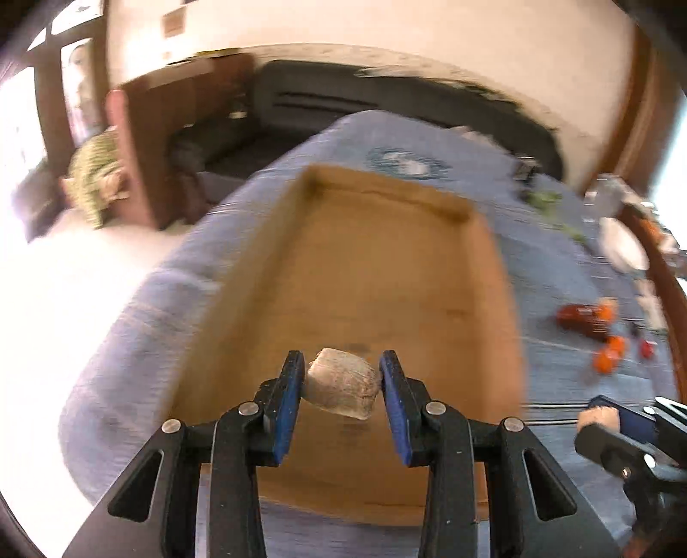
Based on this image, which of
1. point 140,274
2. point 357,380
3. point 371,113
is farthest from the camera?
point 140,274

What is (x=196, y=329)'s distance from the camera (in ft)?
0.460

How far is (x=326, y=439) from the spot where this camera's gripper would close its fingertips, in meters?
0.056

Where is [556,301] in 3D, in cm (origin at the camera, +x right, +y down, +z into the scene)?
(25.9, 1.5, 24.2)

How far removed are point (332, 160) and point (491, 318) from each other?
29.8cm

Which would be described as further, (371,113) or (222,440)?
(371,113)

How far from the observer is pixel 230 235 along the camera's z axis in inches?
9.10

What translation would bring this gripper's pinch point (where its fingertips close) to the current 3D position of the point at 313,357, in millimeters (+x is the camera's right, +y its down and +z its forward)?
(-19, 11, 42)

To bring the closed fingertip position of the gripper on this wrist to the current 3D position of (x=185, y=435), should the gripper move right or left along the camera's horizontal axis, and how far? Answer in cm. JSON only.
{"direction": "left", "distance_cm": 4.9}

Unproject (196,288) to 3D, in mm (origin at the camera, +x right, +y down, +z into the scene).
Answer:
(-117, -1, 190)

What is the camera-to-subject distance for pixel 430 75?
103.1 centimetres

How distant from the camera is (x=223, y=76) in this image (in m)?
0.993

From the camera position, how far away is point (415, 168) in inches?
15.17

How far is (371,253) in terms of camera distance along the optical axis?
0.792ft

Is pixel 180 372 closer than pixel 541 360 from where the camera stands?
Yes

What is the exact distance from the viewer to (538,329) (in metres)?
0.214

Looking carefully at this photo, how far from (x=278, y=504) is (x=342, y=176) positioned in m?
0.302

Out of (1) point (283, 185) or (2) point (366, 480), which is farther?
(1) point (283, 185)

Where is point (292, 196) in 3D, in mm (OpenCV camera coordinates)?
(-51, -95, 255)

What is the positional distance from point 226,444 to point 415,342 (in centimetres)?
15.5

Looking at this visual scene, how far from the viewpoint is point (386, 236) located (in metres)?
0.261

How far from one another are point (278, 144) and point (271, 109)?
0.264 metres

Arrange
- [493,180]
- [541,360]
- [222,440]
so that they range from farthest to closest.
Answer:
[493,180] → [541,360] → [222,440]

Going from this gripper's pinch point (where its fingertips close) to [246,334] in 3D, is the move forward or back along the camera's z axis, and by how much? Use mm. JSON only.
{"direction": "forward", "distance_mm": 46}

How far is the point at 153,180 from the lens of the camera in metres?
1.034

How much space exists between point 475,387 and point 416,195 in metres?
0.210

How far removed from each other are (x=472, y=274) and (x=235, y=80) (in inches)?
64.24
